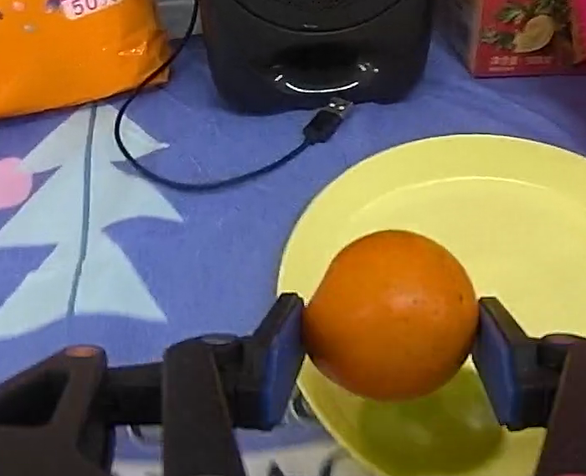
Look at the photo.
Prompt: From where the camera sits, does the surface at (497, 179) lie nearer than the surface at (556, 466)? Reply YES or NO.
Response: NO.

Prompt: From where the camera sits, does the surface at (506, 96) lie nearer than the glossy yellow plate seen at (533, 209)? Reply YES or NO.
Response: NO.

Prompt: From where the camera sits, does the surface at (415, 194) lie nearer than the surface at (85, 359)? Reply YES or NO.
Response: NO.

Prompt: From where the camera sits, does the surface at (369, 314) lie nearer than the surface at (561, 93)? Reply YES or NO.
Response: YES.

